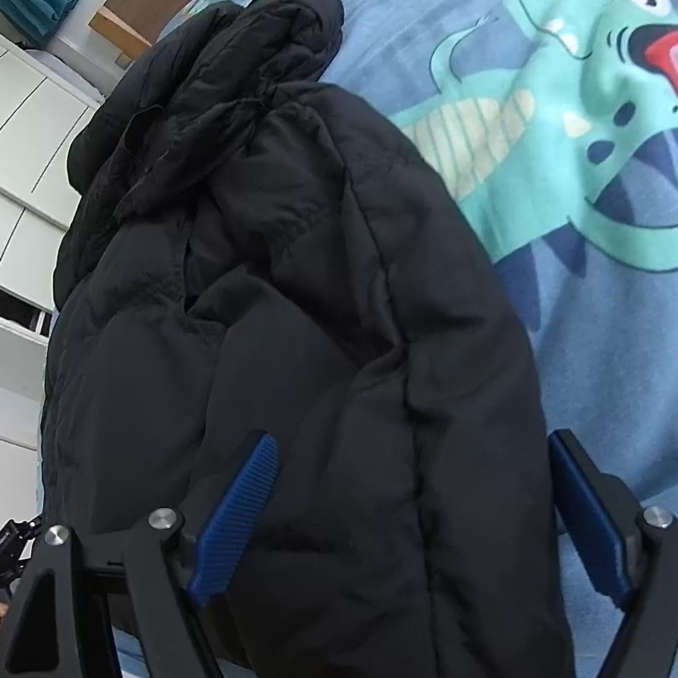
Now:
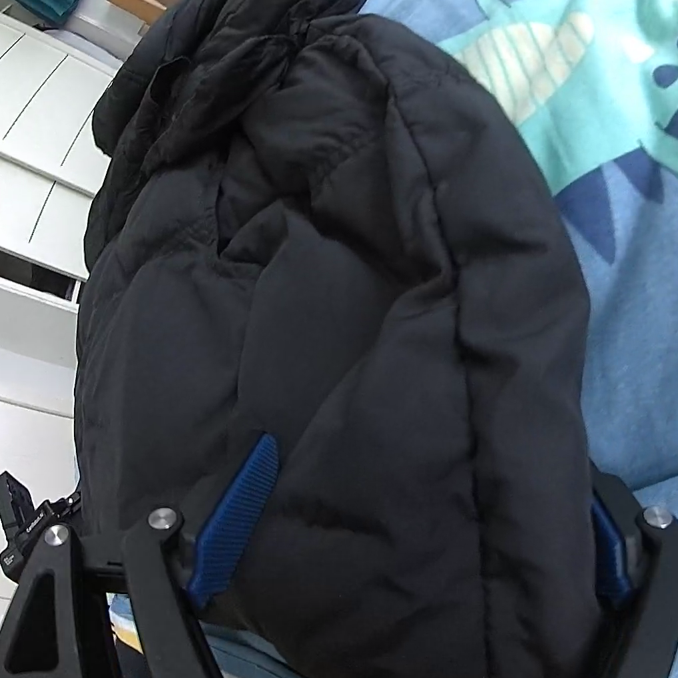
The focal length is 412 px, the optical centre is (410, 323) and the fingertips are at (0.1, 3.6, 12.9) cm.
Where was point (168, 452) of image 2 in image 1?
[139, 487]
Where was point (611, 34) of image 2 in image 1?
[552, 109]
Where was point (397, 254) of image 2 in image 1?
[354, 325]
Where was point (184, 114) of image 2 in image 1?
[157, 169]
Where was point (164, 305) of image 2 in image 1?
[135, 355]
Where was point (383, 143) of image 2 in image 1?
[338, 222]
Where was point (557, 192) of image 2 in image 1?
[492, 267]
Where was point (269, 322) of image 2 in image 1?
[232, 379]
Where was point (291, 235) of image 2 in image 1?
[253, 299]
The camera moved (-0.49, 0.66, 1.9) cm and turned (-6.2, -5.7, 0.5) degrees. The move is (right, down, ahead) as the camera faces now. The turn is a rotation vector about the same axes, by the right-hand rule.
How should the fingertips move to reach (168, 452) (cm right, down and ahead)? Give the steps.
Same point in image 1: (139, 487)
Lens distortion: too large to triangulate
Depth by eye ≈ 13.3 cm
Right of the camera ≈ -9.3 cm
Down from the camera ≈ 5.0 cm
Offset = (right, down, depth) - fingertips = (-9.3, 5.0, 13.3) - (0.1, 3.6, 12.9) = (-9.4, 1.4, 0.4) cm
Is that point where the fingertips would close? no
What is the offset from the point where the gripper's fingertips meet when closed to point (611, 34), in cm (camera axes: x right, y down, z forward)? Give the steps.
Same point in image 1: (552, 109)
Lens distortion: too large to triangulate
Depth by eye ≈ 12.6 cm
Right of the camera ≈ 8.5 cm
Down from the camera ≈ -12.2 cm
Offset = (right, down, depth) - fingertips = (8.5, -12.2, 12.6) - (0.1, 3.6, 12.9) = (8.4, -15.8, -0.3) cm
Is that point where the fingertips would close? no
